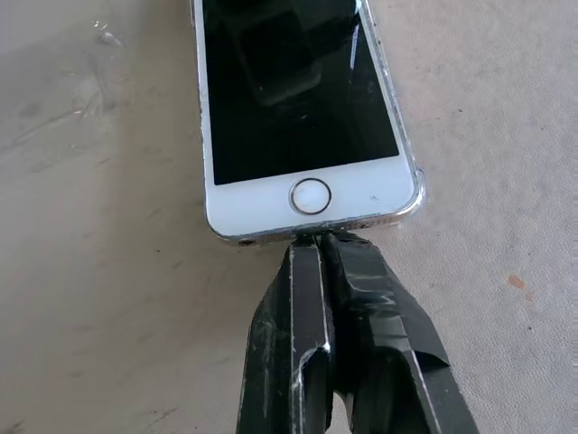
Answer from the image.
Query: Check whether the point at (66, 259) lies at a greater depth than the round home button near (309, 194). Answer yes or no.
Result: Yes
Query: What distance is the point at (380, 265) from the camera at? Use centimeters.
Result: The depth is 7.7 cm.
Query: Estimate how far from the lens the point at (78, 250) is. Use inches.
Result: The depth is 4.7 in.
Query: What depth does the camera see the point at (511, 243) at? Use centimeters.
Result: Approximately 10.2 cm.
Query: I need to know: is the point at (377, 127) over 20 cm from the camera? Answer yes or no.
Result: No
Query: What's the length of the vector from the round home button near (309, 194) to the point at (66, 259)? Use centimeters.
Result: 8.6 cm
